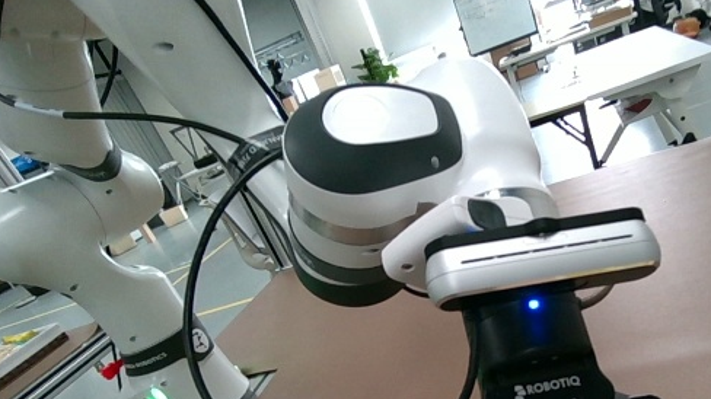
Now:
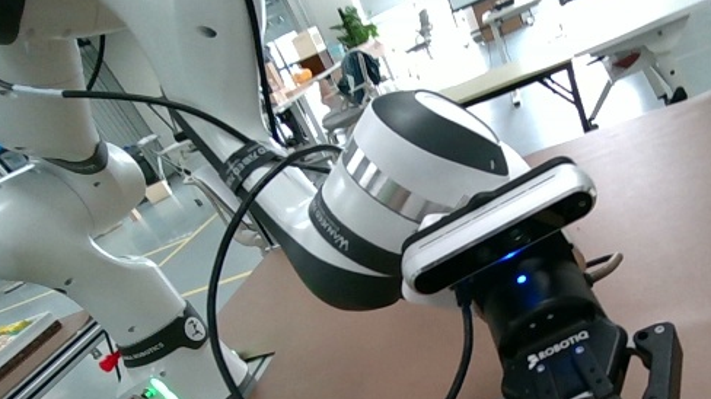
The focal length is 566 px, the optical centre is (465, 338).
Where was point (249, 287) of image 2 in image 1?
[256, 307]
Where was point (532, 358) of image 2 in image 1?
moved
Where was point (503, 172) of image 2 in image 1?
moved
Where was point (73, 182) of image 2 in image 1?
[86, 189]
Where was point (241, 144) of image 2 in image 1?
moved
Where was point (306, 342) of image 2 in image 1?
[309, 361]
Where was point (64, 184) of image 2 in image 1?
[77, 191]
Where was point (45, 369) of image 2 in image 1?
[48, 379]
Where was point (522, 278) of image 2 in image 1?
moved
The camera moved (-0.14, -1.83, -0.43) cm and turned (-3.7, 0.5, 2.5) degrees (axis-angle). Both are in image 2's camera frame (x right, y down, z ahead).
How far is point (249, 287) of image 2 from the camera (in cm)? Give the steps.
Match in image 1: (256, 307)
Lens distortion: small
With the camera's turn undone = (256, 307) rotated by (3.7, -0.5, -2.5) degrees = (247, 279)
Parallax in y = 279 - 287 = -8 px, too small to triangulate
Depth: about 127.4 cm
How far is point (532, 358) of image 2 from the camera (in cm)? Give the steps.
Match in image 1: it moved, so can't triangulate
Depth: about 31.4 cm
